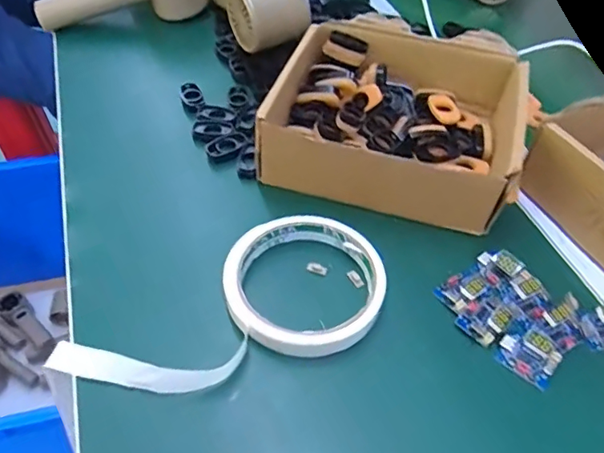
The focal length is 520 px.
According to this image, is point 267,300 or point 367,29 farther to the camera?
point 367,29

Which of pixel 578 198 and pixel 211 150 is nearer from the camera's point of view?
pixel 578 198

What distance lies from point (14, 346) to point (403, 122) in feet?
2.892

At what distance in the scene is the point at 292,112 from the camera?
39.4 centimetres

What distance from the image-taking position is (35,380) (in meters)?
0.933

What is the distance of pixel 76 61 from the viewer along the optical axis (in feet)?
1.536

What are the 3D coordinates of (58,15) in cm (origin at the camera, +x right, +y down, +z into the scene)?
(-23.2, -20.1, 49.5)

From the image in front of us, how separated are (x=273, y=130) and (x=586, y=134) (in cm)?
24.5

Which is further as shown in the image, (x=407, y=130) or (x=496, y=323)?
(x=407, y=130)

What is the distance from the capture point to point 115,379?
0.268m

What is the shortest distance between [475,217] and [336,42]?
0.591 feet

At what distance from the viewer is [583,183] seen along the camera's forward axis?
1.072ft

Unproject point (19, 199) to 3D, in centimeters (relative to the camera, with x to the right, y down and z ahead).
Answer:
(-50.8, -4.8, 93.7)

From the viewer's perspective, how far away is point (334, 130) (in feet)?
1.206

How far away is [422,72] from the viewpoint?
42.3cm

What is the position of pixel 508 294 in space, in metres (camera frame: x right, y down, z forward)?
(0.123, 0.041, 0.310)

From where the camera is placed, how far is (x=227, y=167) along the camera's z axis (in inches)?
15.24

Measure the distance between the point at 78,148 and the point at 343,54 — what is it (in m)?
0.218

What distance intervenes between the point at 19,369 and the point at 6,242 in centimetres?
24.7

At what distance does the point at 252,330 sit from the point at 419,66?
260mm

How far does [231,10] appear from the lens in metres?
0.439

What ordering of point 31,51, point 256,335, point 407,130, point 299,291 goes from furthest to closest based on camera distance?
point 31,51 → point 407,130 → point 299,291 → point 256,335

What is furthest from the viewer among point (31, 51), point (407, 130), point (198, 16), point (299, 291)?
point (31, 51)
